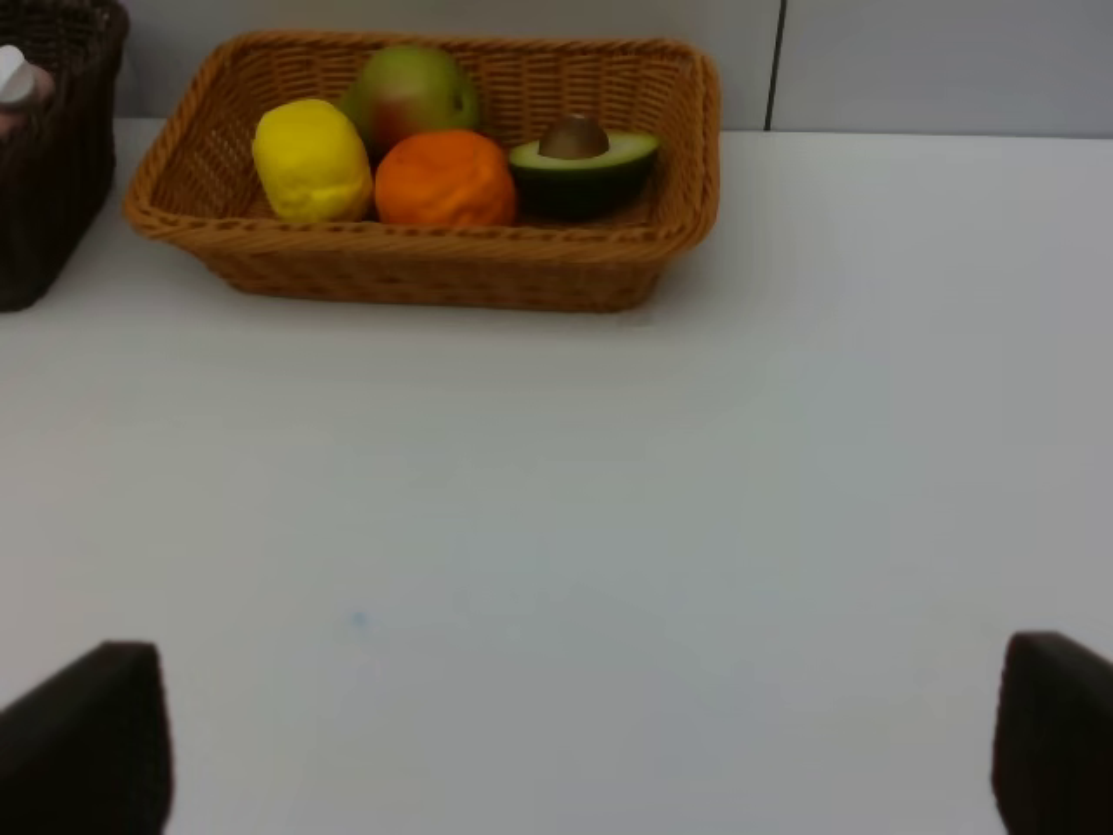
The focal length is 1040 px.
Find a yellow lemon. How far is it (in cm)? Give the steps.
Position in the image: (306, 148)
Edges: (260, 177), (363, 151)
Size in pixels = sqrt((363 - 260)^2 + (177 - 151)^2) = 106 px
Actual size: about 5.6 cm
Distance from the camera = focal length * actual size / size in pixels = 1040 * 5.6 / 106 = 54.9 cm
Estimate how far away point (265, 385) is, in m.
0.536
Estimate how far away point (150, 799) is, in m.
0.113
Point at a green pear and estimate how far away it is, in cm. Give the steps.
Position in the image: (411, 91)
Edges: (345, 112), (468, 76)
Size in pixels = sqrt((468 - 345)^2 + (112 - 76)^2) = 128 px
Actual size: about 7.3 cm
Distance from the camera = focal length * actual size / size in pixels = 1040 * 7.3 / 128 = 59.3 cm
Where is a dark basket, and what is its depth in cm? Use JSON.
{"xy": [59, 160], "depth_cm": 55.6}
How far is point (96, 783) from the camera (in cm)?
10.1
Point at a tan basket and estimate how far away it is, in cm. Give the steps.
Position in the image: (195, 195)
Edges: (140, 164), (718, 178)
Size in pixels = sqrt((718 - 140)^2 + (178 - 164)^2) = 578 px
Actual size: about 29.5 cm
Distance from the camera = focal length * actual size / size in pixels = 1040 * 29.5 / 578 = 53.1 cm
